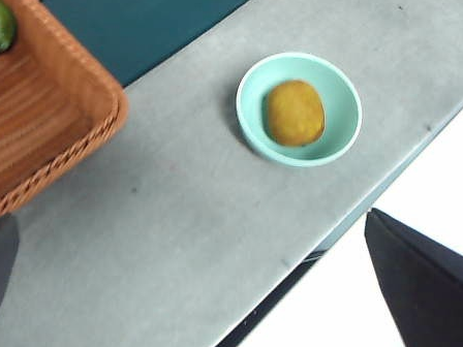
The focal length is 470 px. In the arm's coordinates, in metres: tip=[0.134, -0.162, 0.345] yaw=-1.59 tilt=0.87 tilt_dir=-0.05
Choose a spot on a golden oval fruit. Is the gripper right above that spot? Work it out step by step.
Golden oval fruit: at (295, 112)
Going straight down, the gripper lands at: (184, 331)
Gap right in the image ≈ 0.107 m
Gap up in the image ≈ 0.191 m
Image right, in the arm's axes = (cos(yaw), sin(yaw)) = (cos(-1.59), sin(-1.59)) = (-0.019, -1.000)
Image up, in the arm's axes = (-sin(yaw), cos(yaw)) = (1.000, -0.019)
Move = gap right × image right + gap up × image up = 0.107 × (-0.019, -1.000) + 0.191 × (1.000, -0.019) = (0.189, -0.111) m
Goal = tip + move = (0.134, -0.162) + (0.189, -0.111) = (0.323, -0.273) m
Length of the move = √(0.189² + (-0.111)²) = 0.219 m
Lined up (within 0.02 m)? 0.219 ≥ 0.02, so no
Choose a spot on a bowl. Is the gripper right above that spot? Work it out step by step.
Bowl: at (245, 105)
Going straight down, the gripper lands at: (184, 331)
Gap right in the image ≈ 0.063 m
Gap up in the image ≈ 0.209 m
Image right, in the arm's axes = (cos(yaw), sin(yaw)) = (cos(-1.59), sin(-1.59)) = (-0.019, -1.000)
Image up, in the arm's axes = (-sin(yaw), cos(yaw)) = (1.000, -0.019)
Move = gap right × image right + gap up × image up = 0.063 × (-0.019, -1.000) + 0.209 × (1.000, -0.019) = (0.208, -0.067) m
Goal = tip + move = (0.134, -0.162) + (0.208, -0.067) = (0.342, -0.229) m
Length of the move = √(0.208² + (-0.067)²) = 0.219 m
Lined up (within 0.02 m)? 0.219 ≥ 0.02, so no
